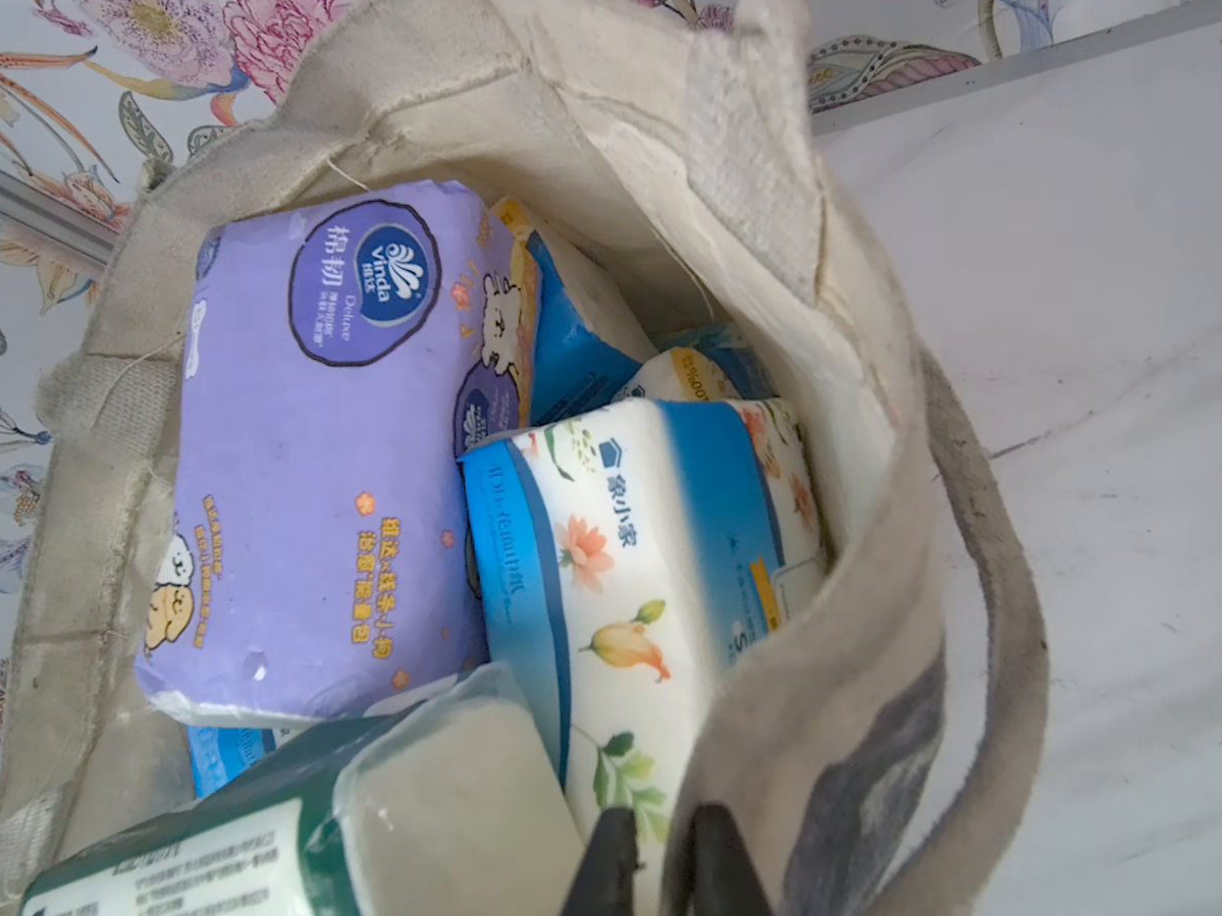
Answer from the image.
**Question:** When the lilac pack near (318,467) is pulled away from the blue-white floral pack near (635,552), which side of the lilac pack near (318,467) goes first, right or left?
**Answer:** Left.

**Question:** If a person looks straight into the lens, is the lilac pack near (318,467) on their left side relative to the blue-white floral pack near (635,552)?
**Answer:** No.

